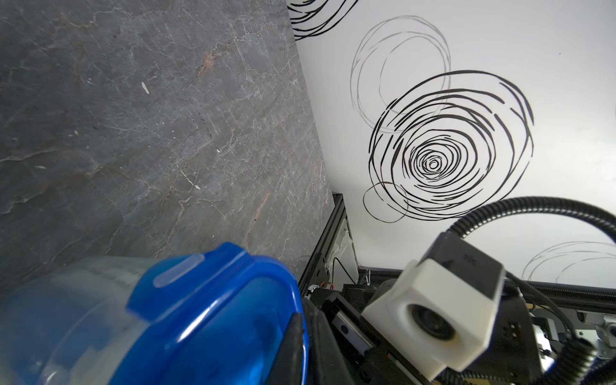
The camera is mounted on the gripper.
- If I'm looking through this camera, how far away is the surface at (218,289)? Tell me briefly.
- About 65 mm.
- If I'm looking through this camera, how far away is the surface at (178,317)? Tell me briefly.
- About 57 mm.
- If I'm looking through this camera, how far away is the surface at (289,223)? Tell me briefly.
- About 374 mm.
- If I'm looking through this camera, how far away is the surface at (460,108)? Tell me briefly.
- About 425 mm.
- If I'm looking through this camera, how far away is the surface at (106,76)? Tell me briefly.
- About 159 mm.
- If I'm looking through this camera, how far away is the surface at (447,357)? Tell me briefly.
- About 94 mm.
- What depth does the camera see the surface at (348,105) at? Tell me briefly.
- I'd estimate 500 mm.
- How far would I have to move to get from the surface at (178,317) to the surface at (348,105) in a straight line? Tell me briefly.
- Best guess: 514 mm.
